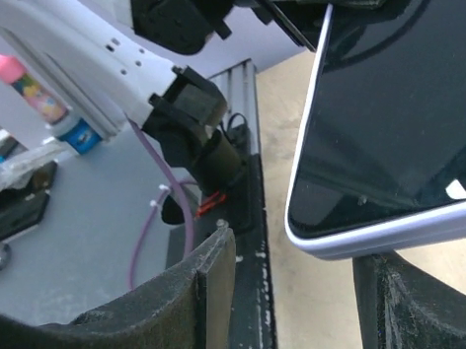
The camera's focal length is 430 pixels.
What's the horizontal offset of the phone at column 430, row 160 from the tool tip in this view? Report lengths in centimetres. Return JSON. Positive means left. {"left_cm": -3.2}
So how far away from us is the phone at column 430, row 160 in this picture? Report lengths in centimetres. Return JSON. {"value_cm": 9.9}
